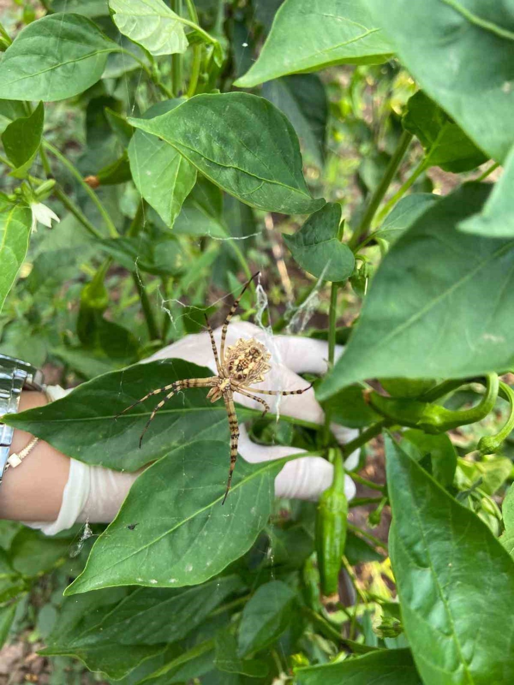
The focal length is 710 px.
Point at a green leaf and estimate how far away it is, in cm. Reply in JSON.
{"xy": [122, 433], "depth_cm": 26.1}
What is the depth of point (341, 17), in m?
0.192
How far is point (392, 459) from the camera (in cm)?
19.6
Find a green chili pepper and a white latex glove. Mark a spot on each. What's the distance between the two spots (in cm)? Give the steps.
Green chili pepper: at (331, 527), depth ≈ 27.8 cm
White latex glove: at (284, 371), depth ≈ 36.2 cm
Gap across the image ≈ 5.9 cm
Depth gap = 36.2 - 27.8 = 8.4 cm
Straight-line distance = √(gap across the image² + depth gap²) = √(5.9² + 8.4²) = 10.3 cm
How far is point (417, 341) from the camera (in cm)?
15.5
